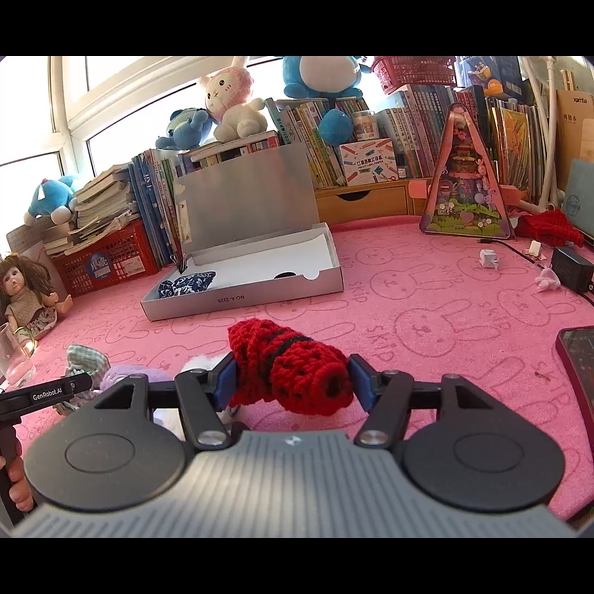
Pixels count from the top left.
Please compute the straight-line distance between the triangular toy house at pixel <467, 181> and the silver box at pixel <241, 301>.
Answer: Approximately 43.1 centimetres
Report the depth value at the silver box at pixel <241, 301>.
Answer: Approximately 35.8 centimetres
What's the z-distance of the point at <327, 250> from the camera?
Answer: Approximately 47.4 centimetres
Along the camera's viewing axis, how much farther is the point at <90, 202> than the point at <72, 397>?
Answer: Approximately 37.5 centimetres
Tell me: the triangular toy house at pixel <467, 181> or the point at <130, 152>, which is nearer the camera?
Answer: The triangular toy house at pixel <467, 181>
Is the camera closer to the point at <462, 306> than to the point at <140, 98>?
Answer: Yep
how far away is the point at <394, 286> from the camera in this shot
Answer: Approximately 33.6 centimetres
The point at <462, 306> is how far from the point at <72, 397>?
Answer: Approximately 39.3 centimetres
